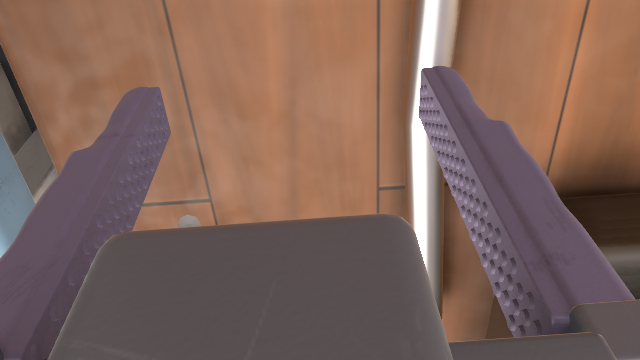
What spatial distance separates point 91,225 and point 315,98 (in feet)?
0.505

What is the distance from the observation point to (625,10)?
0.740 ft

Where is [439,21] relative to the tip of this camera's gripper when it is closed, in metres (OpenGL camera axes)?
(0.056, 0.037, -0.039)

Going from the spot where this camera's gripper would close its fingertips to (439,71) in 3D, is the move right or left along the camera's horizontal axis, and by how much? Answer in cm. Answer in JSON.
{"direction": "right", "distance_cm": 4.5}

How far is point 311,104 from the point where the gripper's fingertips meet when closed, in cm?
8.2

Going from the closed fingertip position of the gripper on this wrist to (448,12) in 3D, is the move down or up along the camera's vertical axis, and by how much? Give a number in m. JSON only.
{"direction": "up", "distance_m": 0.040}

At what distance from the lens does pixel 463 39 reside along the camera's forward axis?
0.231m

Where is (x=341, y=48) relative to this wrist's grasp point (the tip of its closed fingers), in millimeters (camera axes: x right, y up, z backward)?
(18, 33, -65)

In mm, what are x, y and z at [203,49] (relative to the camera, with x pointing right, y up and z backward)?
(-52, 58, -230)

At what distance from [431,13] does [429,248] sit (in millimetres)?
127

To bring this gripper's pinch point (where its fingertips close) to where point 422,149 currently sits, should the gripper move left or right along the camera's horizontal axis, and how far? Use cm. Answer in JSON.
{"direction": "right", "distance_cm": 5.6}

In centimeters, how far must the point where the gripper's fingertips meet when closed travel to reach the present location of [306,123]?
8.7

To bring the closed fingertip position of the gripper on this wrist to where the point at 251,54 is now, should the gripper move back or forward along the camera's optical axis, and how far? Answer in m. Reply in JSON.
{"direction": "forward", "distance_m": 0.066}

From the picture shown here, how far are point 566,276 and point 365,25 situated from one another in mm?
165

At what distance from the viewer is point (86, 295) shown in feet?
0.146

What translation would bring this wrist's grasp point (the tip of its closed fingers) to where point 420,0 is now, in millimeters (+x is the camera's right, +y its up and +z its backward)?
(48, 45, -38)

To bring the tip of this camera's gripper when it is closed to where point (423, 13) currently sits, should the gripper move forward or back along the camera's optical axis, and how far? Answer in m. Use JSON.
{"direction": "forward", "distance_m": 0.040}

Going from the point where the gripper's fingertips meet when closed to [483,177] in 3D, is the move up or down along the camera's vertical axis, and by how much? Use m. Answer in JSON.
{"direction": "down", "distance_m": 0.025}

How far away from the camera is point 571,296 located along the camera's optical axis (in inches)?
3.21

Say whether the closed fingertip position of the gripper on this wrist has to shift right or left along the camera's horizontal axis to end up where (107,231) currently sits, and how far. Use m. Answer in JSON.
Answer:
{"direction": "left", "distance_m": 0.037}
